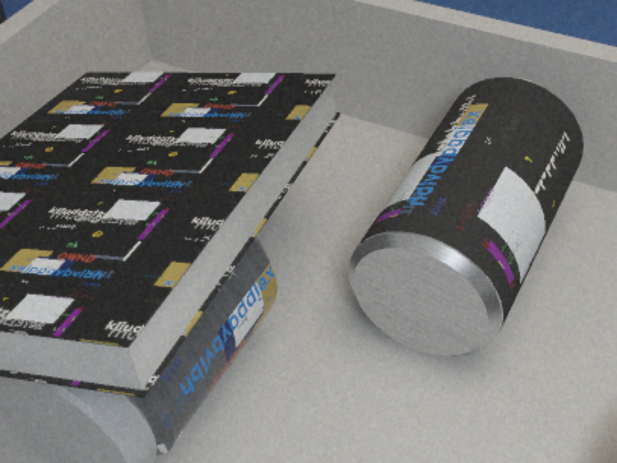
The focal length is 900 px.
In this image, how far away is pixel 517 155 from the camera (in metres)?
0.373

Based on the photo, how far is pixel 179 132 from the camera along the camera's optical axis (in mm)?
355

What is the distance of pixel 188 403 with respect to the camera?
32.1 cm

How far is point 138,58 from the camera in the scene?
1.754ft

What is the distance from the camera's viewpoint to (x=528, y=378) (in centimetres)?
36.8

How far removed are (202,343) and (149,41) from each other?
270 millimetres

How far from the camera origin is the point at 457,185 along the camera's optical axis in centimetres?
35.6

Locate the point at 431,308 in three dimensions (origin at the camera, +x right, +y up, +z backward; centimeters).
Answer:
(4.9, -3.1, -35.4)

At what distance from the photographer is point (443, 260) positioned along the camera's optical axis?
0.333 metres

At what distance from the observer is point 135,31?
20.62 inches

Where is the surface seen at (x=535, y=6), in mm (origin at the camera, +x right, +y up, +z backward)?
(147, 145, -582)

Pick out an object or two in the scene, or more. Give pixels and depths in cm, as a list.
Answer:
- can [469, 217]: 34.5 cm
- book [85, 231]: 29.8 cm

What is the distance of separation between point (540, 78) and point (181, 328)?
0.237 m
